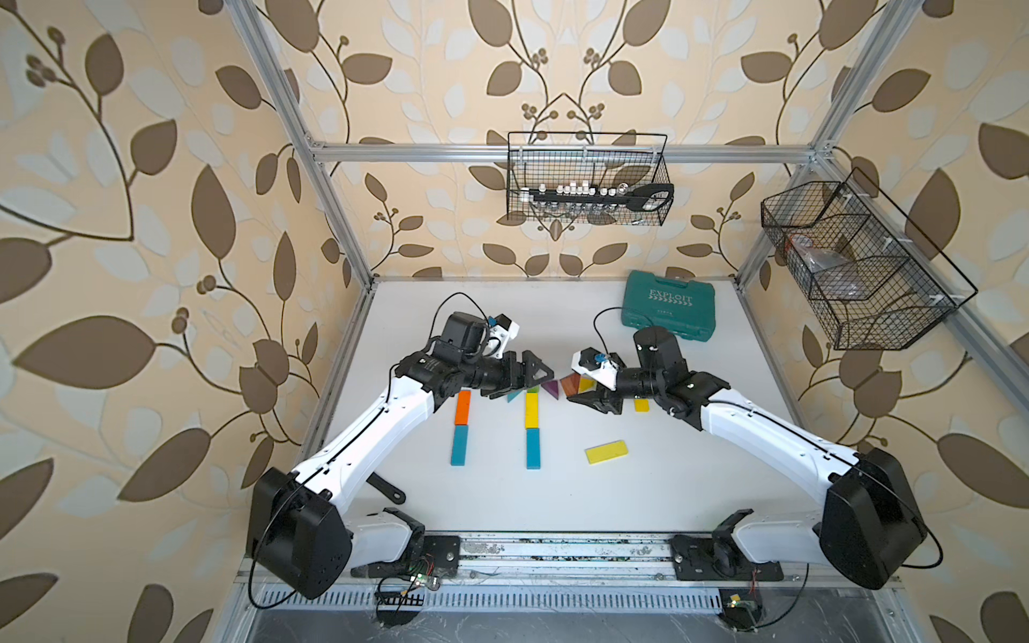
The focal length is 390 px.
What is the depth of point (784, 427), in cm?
50.8
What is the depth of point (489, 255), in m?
1.204
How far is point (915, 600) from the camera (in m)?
0.718
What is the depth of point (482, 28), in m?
0.761
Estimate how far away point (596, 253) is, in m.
1.193
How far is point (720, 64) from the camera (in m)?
0.802
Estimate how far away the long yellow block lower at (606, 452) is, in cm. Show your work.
Opposite edges: (586, 457), (626, 446)
Physical size ≈ 9.6 cm
Size in pixels = √((626 - 586)² + (457 - 446)²) = 41 px
Distance from the camera = focal length × physical size / size in pixels = 390 × 9.6 / 41 = 91.3 cm
